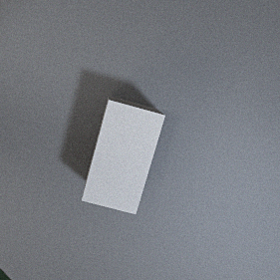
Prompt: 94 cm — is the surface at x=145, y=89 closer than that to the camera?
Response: yes

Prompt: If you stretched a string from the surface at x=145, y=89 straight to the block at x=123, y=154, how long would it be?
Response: 0.084 m

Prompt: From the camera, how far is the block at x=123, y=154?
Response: 0.332 m

